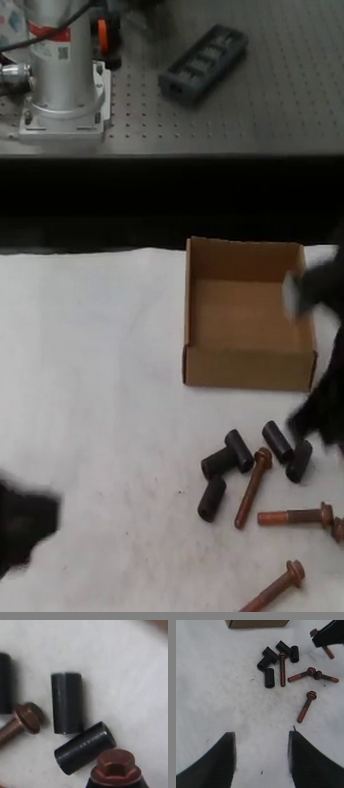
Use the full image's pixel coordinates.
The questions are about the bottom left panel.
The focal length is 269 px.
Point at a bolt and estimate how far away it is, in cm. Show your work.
Location: (116, 769)
Edges: (116, 749), (116, 787)
Apparent span = 787 − 749 = 38 px
Actual span ≈ 1.4 cm
Depth = focal length × actual span ÷ apparent span = 269 × 1.4 ÷ 38 = 9.9 cm
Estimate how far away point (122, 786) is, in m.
0.094
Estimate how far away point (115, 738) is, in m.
0.161
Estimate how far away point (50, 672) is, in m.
0.154
